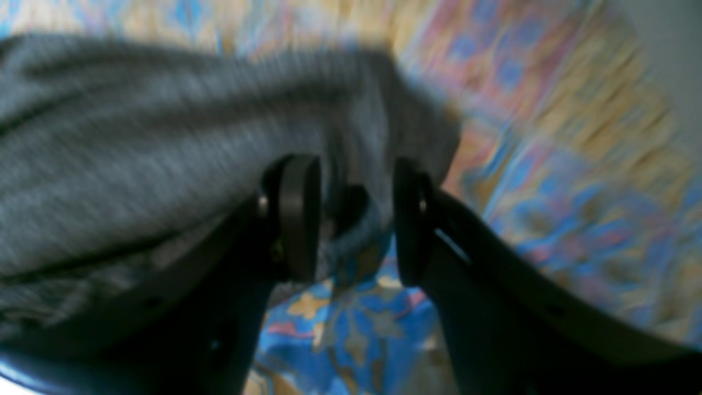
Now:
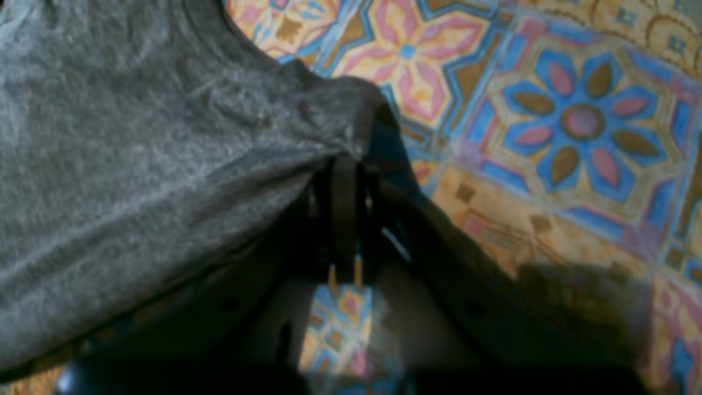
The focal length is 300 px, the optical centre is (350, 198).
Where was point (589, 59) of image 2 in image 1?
[580, 193]
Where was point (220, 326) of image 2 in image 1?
on the gripper
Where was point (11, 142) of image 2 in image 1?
out of view
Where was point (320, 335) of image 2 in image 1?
out of view
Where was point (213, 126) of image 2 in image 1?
hidden
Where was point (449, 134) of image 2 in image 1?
hidden
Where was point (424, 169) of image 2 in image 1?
hidden
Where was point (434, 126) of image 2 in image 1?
hidden
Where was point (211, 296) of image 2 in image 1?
on the gripper
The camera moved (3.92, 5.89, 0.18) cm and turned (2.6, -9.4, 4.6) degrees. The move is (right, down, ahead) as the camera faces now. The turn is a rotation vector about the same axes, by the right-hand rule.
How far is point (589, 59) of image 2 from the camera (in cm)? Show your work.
In image 1: (580, 193)
Lens distortion: small
Without the rotation = (580, 193) rotated by (-2.6, 9.4, -4.6) degrees = (669, 183)
Shift in y = 183 - 59 = 124 px
Pixels from centre = 183 - 198 = -15 px
Depth = (focal length * move down - pixels from centre * move ahead) / shift = (300 * 5.89 - (-15) * 0.18) / 124 = (1767 - (-2.7)) / 124 = 1769.7 / 124 = 14.3 cm
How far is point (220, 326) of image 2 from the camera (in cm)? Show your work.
In image 1: it moves with the camera, so can't triangulate
Depth ~ 5.3 cm
